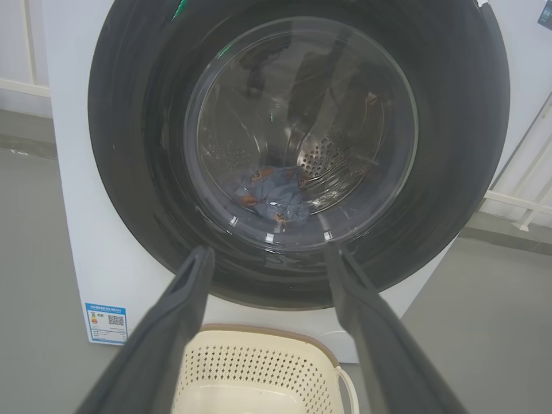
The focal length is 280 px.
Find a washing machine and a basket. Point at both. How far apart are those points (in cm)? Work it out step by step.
Washing machine: pixel (279, 125), depth ≈ 37.3 cm
Basket: pixel (256, 370), depth ≈ 49.7 cm
Gap across the image ≈ 40.4 cm
Depth gap = 49.7 - 37.3 = 12.4 cm
Straight-line distance = √(gap across the image² + depth gap²) = √(40.4² + 12.4²) = 42.3 cm
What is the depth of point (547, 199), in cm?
128.7
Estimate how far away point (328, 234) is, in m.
0.428
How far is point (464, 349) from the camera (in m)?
0.697
